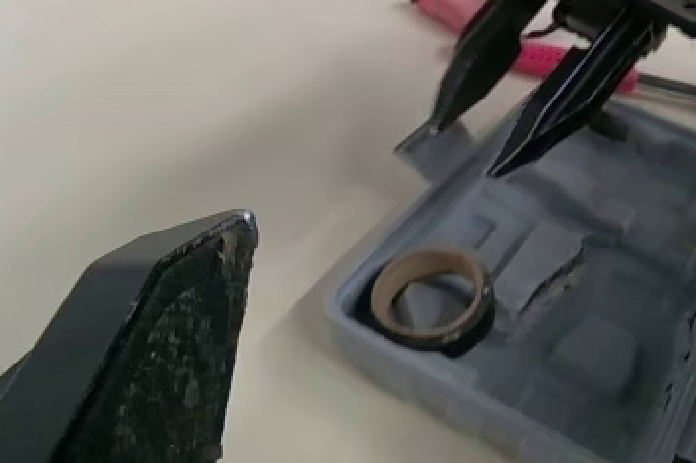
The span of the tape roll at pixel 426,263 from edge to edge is 4.0 centimeters.
